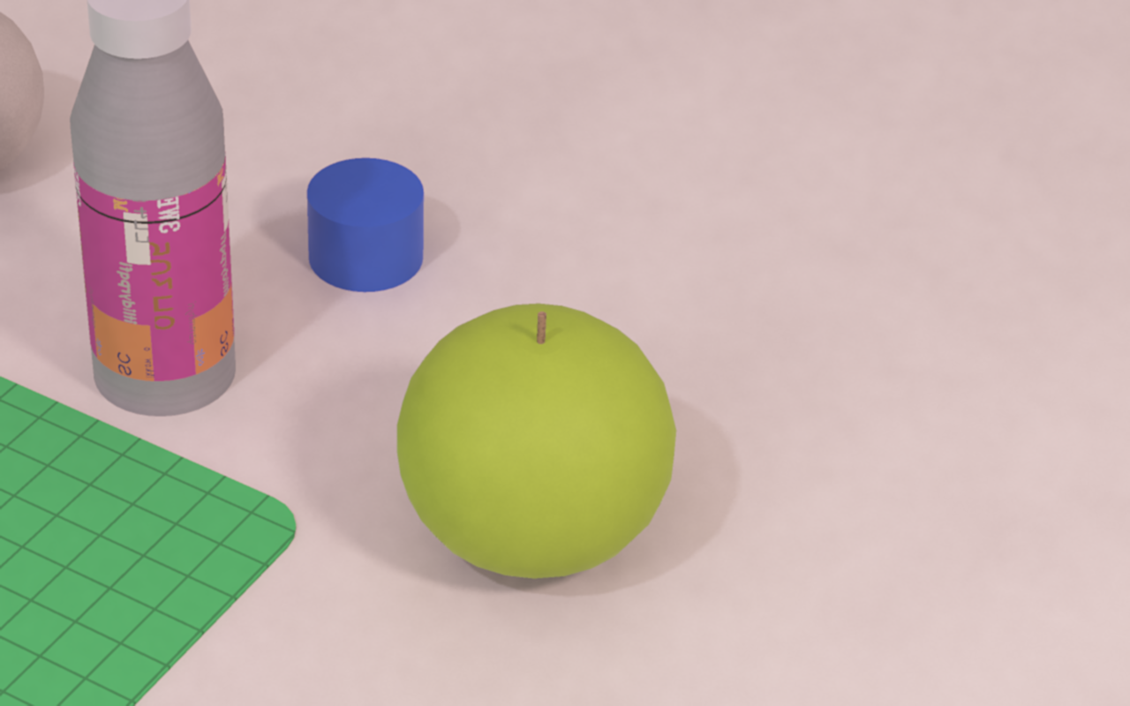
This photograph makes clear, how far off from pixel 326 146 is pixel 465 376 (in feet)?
0.76

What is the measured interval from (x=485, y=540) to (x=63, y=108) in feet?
1.01

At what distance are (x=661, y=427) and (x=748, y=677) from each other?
78mm

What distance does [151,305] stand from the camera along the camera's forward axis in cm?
83.2

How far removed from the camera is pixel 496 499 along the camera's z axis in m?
0.77

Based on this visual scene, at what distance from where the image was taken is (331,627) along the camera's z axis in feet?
2.60

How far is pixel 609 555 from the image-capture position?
791 millimetres

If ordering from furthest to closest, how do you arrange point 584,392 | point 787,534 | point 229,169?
point 229,169
point 787,534
point 584,392

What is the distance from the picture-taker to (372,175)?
0.92 m

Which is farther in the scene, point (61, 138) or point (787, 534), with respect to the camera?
point (61, 138)

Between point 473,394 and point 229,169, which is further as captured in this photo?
point 229,169

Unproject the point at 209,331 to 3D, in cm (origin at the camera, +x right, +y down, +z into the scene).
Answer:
(-11.3, -0.7, 84.9)

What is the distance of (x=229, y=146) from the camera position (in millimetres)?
978

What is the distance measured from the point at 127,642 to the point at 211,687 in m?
0.03

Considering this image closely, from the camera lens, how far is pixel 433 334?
90.0 centimetres

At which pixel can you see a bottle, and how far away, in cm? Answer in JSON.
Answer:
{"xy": [153, 212], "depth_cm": 80.9}

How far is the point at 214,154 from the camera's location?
81.3 centimetres

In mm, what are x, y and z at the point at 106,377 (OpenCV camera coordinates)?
(-148, 8, 860)
